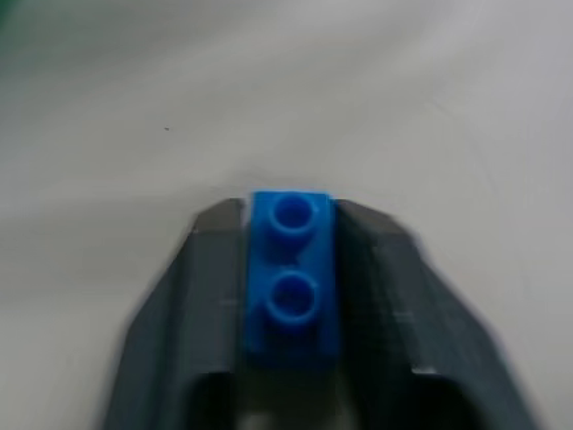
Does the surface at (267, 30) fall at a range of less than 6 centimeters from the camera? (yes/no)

no

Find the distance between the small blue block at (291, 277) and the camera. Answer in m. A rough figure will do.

About 0.08 meters from the camera.

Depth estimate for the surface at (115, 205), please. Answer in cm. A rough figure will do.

Looks like 11 centimeters.

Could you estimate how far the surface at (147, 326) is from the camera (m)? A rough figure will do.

0.07 meters or so.

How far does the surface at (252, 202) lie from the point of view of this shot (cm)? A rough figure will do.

Somewhere near 10 centimeters.

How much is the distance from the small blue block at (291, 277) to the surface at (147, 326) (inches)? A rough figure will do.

Best guess: 1 inch.

